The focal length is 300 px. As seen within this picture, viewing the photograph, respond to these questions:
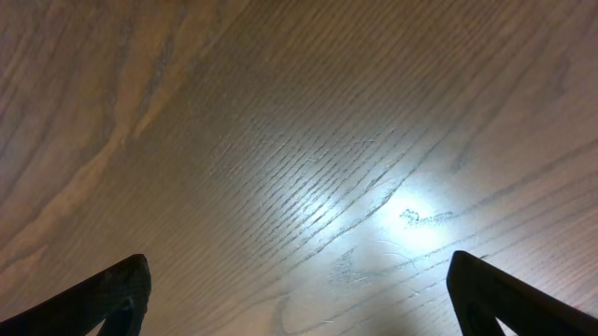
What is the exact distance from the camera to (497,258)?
0.812ft

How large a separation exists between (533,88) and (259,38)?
7.01 inches

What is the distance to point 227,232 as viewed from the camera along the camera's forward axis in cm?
24.8

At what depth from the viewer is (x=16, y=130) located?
21.8 cm

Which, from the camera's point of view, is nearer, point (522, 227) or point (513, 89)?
point (513, 89)

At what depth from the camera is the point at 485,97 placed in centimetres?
19.6

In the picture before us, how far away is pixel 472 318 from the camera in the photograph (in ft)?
0.272

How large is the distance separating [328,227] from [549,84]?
0.177 meters

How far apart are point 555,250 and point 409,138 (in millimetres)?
160

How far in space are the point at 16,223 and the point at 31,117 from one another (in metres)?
0.102

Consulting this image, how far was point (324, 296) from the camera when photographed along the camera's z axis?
271 mm

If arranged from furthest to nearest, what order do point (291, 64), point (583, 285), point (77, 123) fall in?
point (583, 285) → point (77, 123) → point (291, 64)

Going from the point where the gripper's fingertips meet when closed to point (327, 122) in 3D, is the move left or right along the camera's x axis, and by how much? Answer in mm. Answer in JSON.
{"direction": "right", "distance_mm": 21}

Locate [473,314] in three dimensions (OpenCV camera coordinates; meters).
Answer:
(0.049, 0.041, 0.083)

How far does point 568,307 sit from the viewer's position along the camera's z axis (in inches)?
2.38

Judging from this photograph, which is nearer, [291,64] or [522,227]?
[291,64]

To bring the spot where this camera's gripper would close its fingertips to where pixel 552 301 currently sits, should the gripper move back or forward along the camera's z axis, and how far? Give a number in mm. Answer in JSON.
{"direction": "back", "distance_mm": 33}

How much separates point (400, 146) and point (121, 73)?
0.639ft

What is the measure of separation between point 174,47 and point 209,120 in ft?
0.168

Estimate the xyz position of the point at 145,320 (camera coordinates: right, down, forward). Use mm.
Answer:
(-148, 151, 294)

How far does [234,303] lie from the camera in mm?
280

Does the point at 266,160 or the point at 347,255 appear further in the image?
the point at 347,255

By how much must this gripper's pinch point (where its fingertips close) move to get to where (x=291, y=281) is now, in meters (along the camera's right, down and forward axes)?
(-0.004, 0.066, 0.171)

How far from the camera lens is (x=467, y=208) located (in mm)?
230

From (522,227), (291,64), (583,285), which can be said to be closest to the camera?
(291,64)

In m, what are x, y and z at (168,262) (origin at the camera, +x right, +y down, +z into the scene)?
(-0.111, 0.084, 0.263)

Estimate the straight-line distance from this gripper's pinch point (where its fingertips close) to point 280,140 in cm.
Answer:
13.1
